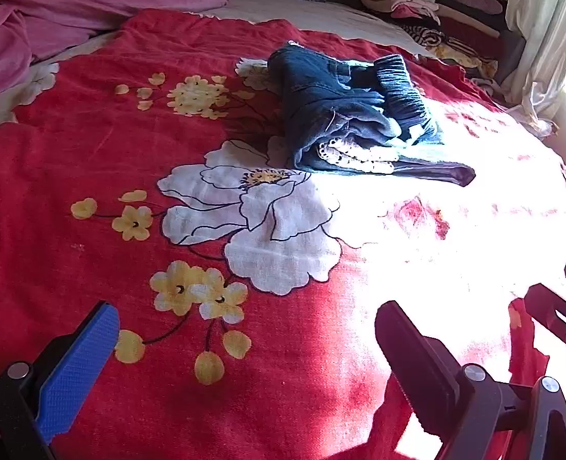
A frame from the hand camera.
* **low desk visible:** no
